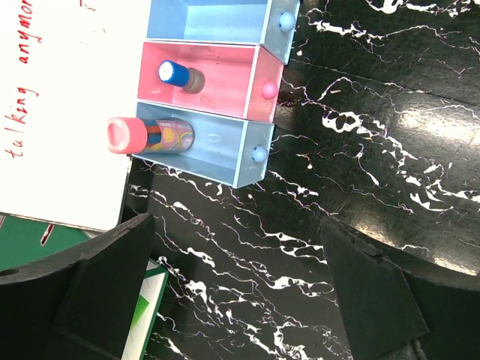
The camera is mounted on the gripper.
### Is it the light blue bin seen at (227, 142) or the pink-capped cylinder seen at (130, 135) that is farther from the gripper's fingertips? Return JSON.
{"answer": "light blue bin"}

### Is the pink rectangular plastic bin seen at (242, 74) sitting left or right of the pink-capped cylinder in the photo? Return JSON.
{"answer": "right"}

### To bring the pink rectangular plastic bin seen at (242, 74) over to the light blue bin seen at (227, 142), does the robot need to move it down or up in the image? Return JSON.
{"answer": "down"}

